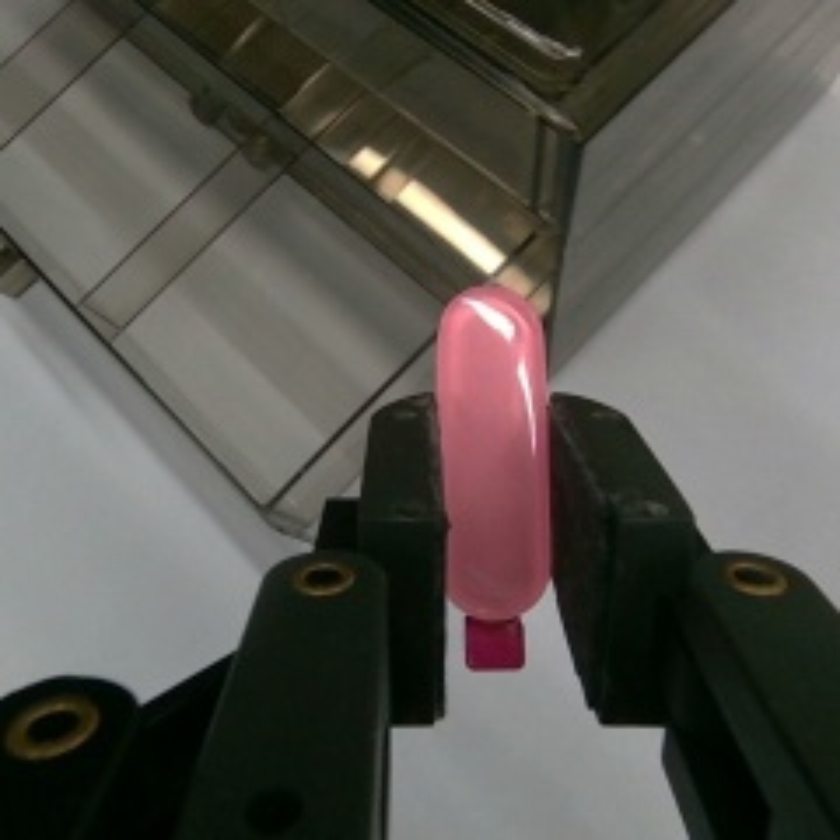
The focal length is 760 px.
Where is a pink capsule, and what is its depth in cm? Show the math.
Pixel: (491, 358)
Endpoints: (491, 288), (491, 666)
Apparent size = 666 − 288 = 378 px
True size ≈ 4.5 cm
Depth = focal length × true size / apparent size = 760 × 4.5 / 378 = 9.0 cm
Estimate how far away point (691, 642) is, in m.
0.070
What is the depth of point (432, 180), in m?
0.228
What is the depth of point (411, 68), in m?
0.142
